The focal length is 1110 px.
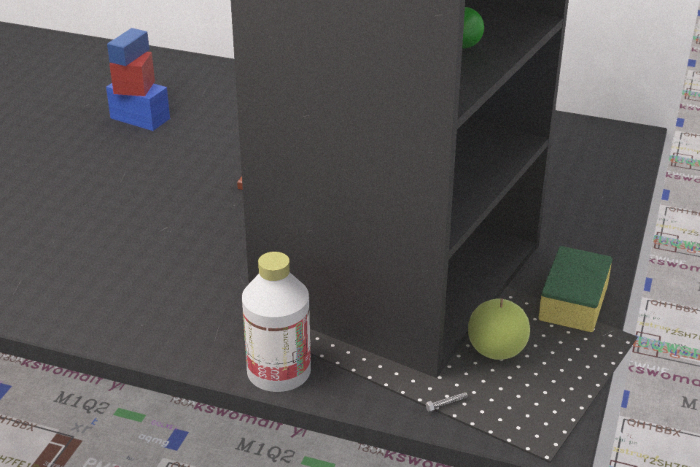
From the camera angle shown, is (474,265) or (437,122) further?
(474,265)

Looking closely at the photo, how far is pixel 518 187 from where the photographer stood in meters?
1.293

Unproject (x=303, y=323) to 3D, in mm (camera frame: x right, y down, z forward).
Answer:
(-46, 89, 1097)

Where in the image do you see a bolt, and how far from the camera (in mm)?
(445, 401), 1104 mm

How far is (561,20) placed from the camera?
1.153 meters

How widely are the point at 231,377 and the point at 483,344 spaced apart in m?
0.262

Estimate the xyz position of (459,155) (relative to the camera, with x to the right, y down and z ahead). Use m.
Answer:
(0.119, -0.084, 1.207)

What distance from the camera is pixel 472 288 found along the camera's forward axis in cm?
124.8

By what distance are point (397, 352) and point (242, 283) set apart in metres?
0.222

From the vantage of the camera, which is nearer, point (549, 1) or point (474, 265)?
point (549, 1)

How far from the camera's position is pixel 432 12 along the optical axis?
3.032 ft

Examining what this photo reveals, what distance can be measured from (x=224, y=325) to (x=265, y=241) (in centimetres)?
11.2

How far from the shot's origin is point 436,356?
112.6 cm

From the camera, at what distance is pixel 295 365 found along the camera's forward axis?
111.6 cm

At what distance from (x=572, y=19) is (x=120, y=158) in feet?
2.123

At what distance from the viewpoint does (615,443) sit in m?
2.100

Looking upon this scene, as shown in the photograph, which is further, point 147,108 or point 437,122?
point 147,108

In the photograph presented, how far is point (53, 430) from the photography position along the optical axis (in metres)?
2.125
